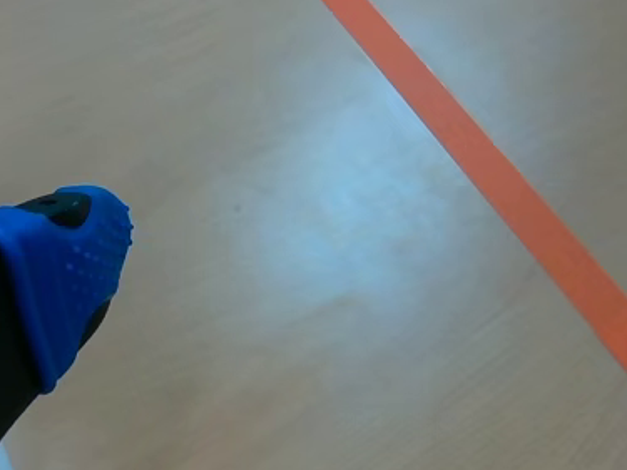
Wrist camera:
What's farther from the viewpoint: point (166, 216) or point (601, 450)? Tell me briefly.
=> Given point (166, 216) and point (601, 450), the farther one from the lens is point (166, 216).
What's farther from the viewpoint: point (12, 326) or point (602, 265)? Tell me briefly.
=> Given point (12, 326) and point (602, 265), the farther one from the lens is point (602, 265).
What's farther from the viewpoint: point (96, 271) or point (203, 117)? Tell me briefly.
=> Given point (96, 271) and point (203, 117), the farther one from the lens is point (203, 117).
Distance between point (203, 117) and point (96, 271) please
[m] Roughly is fine. Tell me briefly.
=> From point (203, 117) to point (96, 271) it is 0.20 meters.
